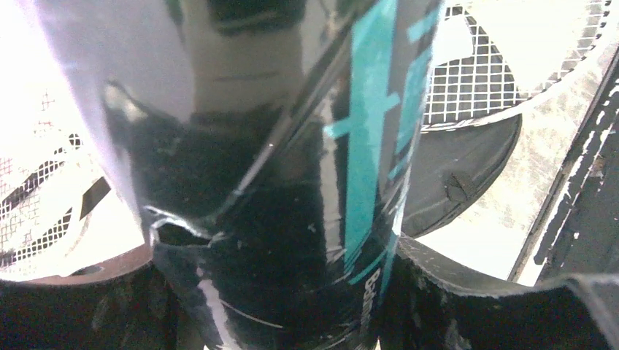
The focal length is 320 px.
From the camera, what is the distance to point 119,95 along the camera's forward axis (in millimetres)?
43

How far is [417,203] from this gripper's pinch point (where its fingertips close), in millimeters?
134

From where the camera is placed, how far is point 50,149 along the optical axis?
0.39m

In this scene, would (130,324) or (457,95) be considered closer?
(130,324)

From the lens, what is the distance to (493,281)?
0.07m

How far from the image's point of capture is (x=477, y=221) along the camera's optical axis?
249 millimetres

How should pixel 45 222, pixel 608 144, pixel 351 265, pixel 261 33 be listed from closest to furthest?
pixel 261 33 < pixel 351 265 < pixel 608 144 < pixel 45 222

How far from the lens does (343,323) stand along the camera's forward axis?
7.6 cm

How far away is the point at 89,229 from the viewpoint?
377 mm

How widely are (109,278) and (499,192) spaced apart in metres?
0.26

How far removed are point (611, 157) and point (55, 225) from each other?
0.57 meters

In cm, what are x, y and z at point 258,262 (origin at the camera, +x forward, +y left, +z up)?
(5.8, 0.9, -1.6)

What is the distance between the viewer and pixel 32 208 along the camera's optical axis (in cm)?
41.0

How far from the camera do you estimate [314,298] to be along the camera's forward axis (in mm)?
65

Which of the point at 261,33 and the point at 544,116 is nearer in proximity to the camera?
the point at 261,33

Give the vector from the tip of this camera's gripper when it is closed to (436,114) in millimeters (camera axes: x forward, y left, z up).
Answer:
(100, -107, 68)

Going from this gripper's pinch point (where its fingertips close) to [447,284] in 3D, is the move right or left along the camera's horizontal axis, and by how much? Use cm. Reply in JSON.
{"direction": "right", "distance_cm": 3.4}

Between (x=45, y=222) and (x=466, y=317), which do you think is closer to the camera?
(x=466, y=317)

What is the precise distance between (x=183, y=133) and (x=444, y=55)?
239 mm

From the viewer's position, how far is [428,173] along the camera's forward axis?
0.810 feet

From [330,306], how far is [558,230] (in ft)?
0.80

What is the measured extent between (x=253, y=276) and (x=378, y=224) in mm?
26

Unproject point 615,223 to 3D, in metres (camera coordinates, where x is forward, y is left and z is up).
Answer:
(0.221, -0.218, -0.033)

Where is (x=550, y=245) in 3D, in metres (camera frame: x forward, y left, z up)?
(0.233, -0.180, -0.051)

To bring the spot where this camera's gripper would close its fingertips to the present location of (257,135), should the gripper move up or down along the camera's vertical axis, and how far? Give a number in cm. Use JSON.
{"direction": "up", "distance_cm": 2.3}

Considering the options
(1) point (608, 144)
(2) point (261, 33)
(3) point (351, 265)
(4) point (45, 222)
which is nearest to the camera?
(2) point (261, 33)

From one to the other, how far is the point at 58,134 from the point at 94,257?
15.5 centimetres
